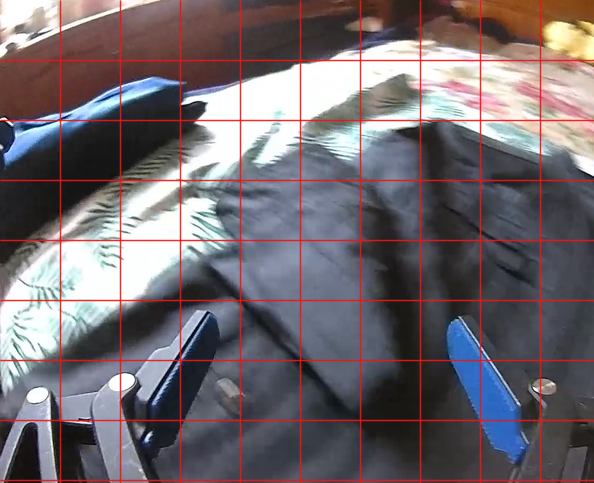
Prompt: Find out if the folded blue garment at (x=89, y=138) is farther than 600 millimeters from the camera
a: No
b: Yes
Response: a: No

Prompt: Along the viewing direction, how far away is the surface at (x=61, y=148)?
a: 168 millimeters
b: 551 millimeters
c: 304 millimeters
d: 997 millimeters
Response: c: 304 millimeters

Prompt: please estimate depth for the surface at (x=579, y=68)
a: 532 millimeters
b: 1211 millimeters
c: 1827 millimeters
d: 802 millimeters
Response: d: 802 millimeters

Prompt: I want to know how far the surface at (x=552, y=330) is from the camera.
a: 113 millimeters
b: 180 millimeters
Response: b: 180 millimeters

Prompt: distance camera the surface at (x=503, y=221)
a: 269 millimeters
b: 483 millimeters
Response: a: 269 millimeters

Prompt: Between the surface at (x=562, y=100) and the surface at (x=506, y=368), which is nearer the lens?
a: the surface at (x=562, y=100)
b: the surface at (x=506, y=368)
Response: b: the surface at (x=506, y=368)

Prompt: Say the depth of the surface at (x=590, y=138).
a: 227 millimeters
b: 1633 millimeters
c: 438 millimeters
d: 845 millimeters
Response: c: 438 millimeters

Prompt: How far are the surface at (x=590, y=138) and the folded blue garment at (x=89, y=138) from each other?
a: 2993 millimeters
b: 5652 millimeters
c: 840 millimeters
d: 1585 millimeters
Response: c: 840 millimeters

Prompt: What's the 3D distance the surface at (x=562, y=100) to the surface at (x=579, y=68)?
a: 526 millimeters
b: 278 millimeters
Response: a: 526 millimeters

